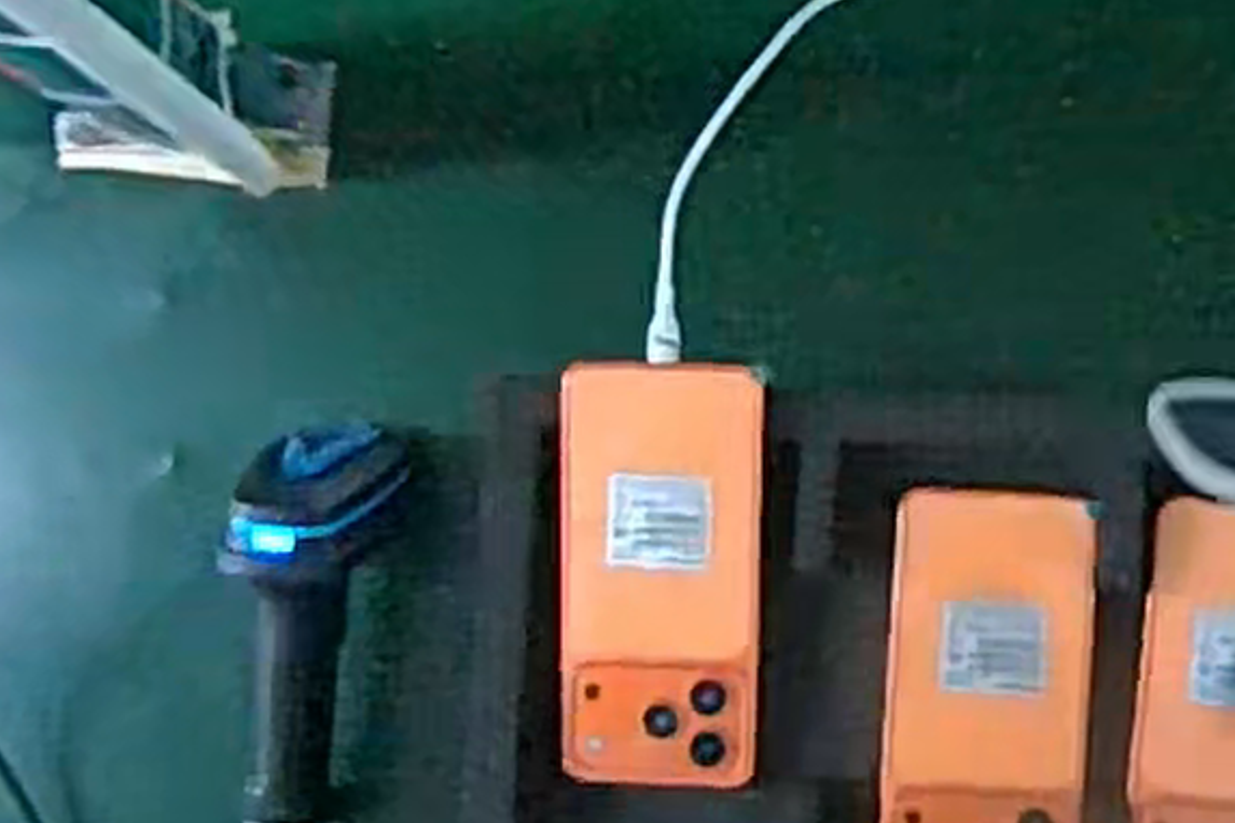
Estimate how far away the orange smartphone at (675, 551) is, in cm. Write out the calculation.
Opposite edges: (660, 363), (660, 791)
Actual size across the line of sight ≈ 16.4 cm
Apparent size = 791 − 363 = 428 px
Focal length ≈ 1650 px
Distance = focal length × actual size ÷ apparent size = 1650 × 16.4 ÷ 428 = 63.2 cm
